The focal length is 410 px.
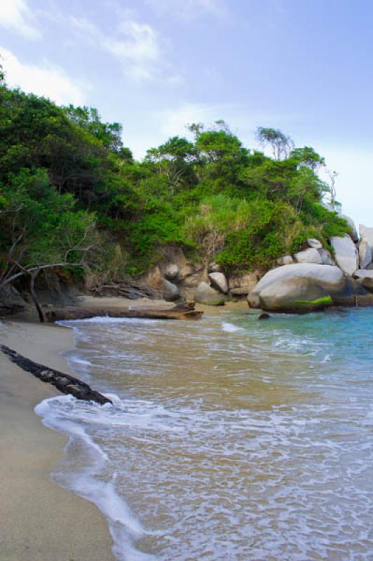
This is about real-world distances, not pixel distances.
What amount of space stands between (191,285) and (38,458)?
20.1m

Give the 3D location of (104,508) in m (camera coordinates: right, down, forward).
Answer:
(-0.46, 1.27, 2.32)

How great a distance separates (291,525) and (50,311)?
35.8 ft

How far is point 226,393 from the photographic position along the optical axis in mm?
5070

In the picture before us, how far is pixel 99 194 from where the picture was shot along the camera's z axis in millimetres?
21156

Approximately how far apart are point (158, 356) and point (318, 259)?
16388 millimetres

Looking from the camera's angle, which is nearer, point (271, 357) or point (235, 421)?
point (235, 421)

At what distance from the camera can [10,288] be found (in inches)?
533

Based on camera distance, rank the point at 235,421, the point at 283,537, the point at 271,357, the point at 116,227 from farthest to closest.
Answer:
the point at 116,227 → the point at 271,357 → the point at 235,421 → the point at 283,537

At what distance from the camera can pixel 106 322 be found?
12359 mm

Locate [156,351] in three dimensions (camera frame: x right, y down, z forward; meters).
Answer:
(-0.57, 1.34, 7.78)

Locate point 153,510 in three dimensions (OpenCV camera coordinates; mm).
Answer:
(-187, 1322, 2375)

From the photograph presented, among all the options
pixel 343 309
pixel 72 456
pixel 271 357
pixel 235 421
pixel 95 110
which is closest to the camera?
pixel 72 456

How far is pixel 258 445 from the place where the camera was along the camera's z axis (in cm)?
344

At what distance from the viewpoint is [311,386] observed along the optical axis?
5586mm

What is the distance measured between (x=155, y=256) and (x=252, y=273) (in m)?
5.37

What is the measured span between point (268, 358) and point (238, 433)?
13.0 feet

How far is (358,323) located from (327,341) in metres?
4.08

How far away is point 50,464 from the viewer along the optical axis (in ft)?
8.99

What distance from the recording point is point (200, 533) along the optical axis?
7.16 feet

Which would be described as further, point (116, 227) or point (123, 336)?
point (116, 227)

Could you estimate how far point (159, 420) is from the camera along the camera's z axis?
3980 millimetres

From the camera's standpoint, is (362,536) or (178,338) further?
(178,338)
